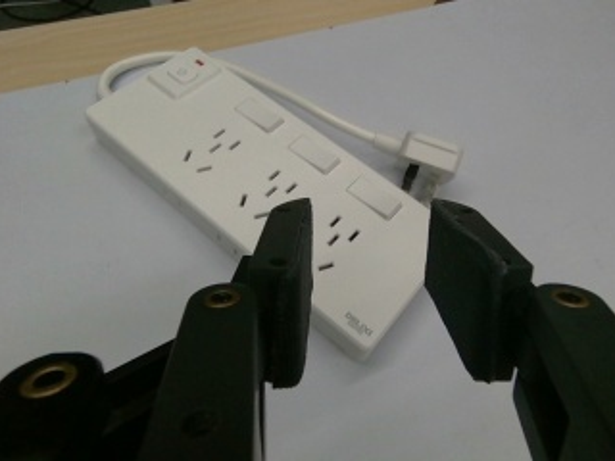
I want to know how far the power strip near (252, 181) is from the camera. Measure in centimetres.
23.4 cm.
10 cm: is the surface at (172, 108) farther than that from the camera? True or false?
True.
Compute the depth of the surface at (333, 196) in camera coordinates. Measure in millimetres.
The camera is 231 mm from the surface at (333, 196).
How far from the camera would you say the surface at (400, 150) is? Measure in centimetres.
Around 24.6 cm.
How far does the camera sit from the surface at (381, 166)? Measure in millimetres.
273 mm from the camera.
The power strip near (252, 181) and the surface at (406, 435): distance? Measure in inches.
Around 6.0 in.
